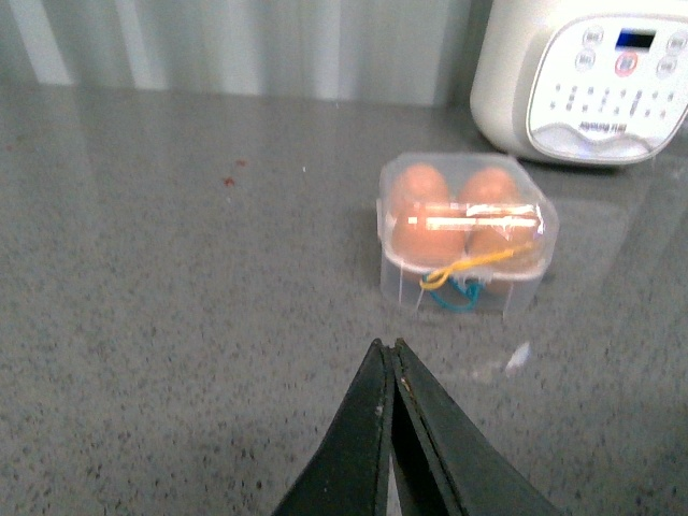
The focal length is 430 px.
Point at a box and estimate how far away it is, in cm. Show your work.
Position in the image: (469, 228)
Edges: (378, 232), (557, 232)
Apparent size = 557 − 378 = 179 px
Physical size ≈ 10.0 cm
Depth = focal length × physical size ÷ apparent size = 430 × 10.0 ÷ 179 = 24.0 cm
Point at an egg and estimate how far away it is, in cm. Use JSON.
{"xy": [421, 183], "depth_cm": 27.6}
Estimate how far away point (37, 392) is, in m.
0.197
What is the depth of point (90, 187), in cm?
37.7
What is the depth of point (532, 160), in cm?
49.5
